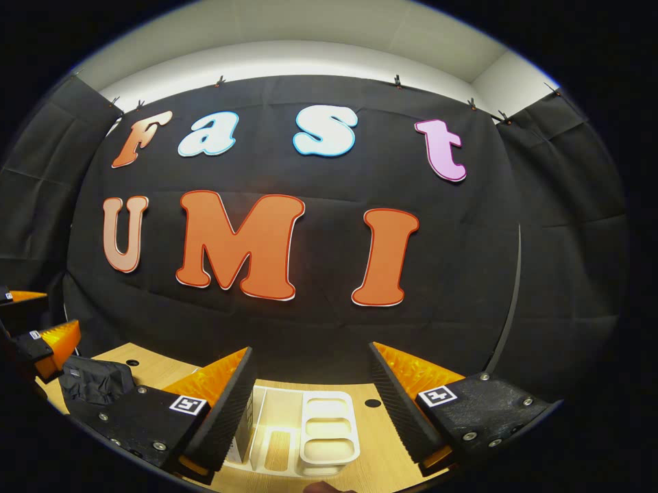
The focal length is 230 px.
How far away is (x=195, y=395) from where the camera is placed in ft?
0.21

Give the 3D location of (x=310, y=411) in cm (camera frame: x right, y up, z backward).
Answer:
(-2.3, -36.4, -31.5)

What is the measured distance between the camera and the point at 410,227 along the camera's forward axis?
588 millimetres

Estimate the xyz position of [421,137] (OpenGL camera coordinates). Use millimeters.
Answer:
(315, 403, -600)

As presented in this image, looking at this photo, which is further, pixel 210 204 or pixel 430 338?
pixel 430 338

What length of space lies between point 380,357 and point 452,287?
621mm

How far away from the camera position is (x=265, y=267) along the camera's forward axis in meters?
0.56

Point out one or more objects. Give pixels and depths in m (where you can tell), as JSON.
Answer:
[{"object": "schoolbag", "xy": [95, 380]}, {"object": "white bookshelf rack", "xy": [328, 428]}, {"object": "thin dark pole", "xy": [514, 301]}, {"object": "table", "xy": [150, 366], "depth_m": 0.470}]

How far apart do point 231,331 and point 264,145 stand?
0.65 m

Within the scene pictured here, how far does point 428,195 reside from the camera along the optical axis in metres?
0.59

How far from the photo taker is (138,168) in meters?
0.52

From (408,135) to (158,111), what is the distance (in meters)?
1.01

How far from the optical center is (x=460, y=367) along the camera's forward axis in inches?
25.21

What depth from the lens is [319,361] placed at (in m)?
0.62

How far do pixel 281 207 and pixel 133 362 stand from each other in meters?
0.83

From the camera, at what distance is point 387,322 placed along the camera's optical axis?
24.12 inches
